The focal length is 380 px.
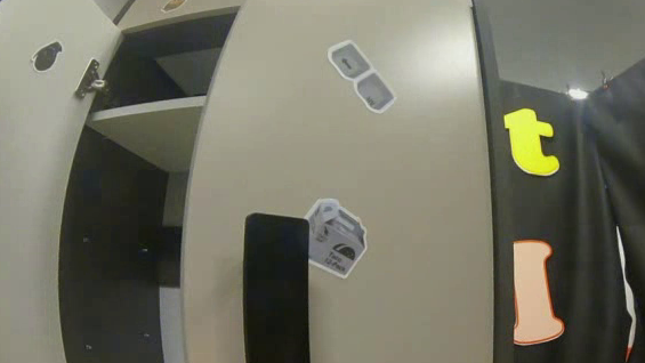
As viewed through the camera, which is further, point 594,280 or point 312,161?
point 594,280

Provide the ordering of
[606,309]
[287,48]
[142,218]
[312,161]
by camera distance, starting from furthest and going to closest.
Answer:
1. [606,309]
2. [142,218]
3. [287,48]
4. [312,161]

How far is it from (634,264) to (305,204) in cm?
96.3

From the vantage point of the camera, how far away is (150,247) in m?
0.625

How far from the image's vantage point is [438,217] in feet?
0.992

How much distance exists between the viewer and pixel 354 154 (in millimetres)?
317

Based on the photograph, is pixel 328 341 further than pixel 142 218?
No

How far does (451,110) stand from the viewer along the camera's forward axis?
1.114ft

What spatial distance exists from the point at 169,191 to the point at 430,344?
0.602 metres

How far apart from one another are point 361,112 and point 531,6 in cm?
146.4

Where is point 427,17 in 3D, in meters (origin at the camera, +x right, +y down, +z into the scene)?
(0.111, -0.232, 0.388)

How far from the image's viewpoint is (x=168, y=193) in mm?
690

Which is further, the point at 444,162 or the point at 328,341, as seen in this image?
the point at 444,162

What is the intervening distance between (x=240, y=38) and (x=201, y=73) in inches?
12.51

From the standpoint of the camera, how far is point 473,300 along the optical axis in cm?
27.9

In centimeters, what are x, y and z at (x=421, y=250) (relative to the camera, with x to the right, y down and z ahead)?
(8.4, 6.6, 29.3)

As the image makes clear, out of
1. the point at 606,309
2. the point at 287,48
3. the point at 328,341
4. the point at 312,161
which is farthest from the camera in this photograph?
the point at 606,309

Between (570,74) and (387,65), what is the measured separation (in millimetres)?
1343

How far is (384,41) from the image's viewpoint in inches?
14.43

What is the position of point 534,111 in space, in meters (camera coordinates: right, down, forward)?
(0.673, -0.292, 1.026)

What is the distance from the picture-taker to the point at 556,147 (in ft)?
3.147

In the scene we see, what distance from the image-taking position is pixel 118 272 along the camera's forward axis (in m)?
0.512

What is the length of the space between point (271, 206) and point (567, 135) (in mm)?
1102
